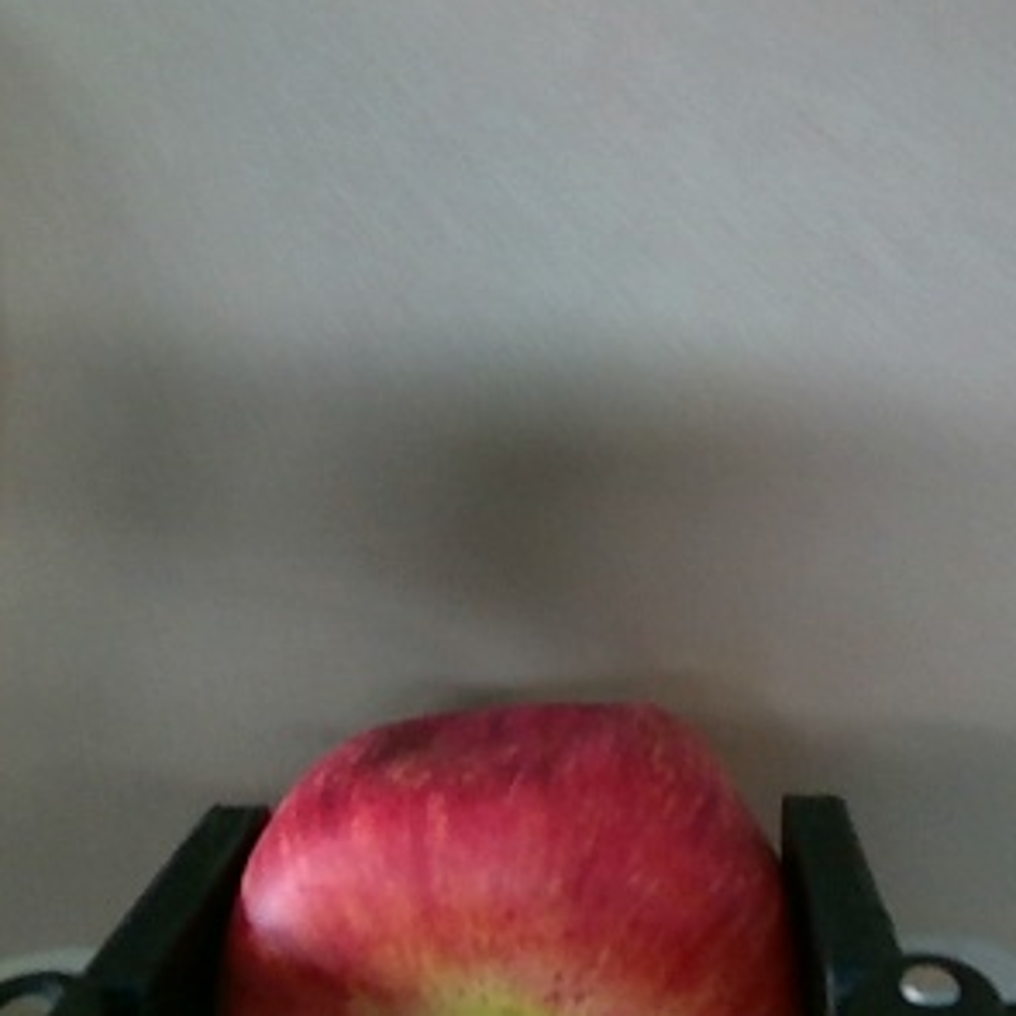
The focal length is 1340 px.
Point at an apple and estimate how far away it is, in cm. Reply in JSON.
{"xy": [511, 955], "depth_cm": 12.3}
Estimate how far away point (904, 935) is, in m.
0.196
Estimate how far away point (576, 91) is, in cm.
19.6
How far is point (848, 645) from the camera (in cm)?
19.5
